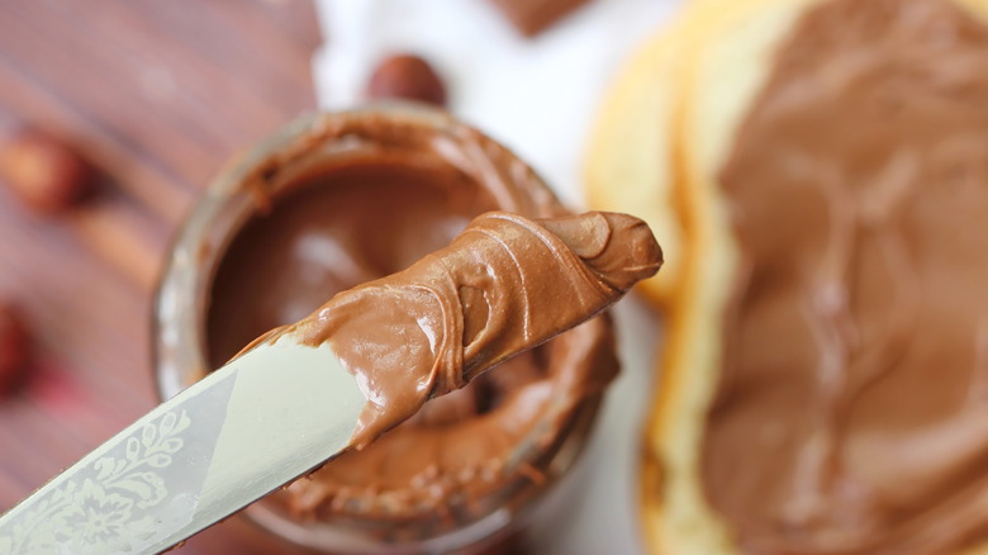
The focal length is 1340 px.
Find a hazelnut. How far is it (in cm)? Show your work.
Position in the image: (407, 80)
Edges: (371, 75), (445, 88)
Apparent size = √((445 - 371)² + (88 - 75)²) = 75 px
Physical size ≈ 1.3 cm
Depth = focal length × physical size / apparent size = 1340 × 1.3 / 75 = 23.2 cm
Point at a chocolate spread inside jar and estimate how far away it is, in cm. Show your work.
Position in the image: (376, 242)
Edges: (319, 124), (490, 508)
Apparent size = √((490 - 319)² + (508 - 124)²) = 420 px
Physical size ≈ 6.3 cm
Depth = focal length × physical size / apparent size = 1340 × 6.3 / 420 = 20.1 cm
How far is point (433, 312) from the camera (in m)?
0.159
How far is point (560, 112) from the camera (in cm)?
24.8
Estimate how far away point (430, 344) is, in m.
0.159
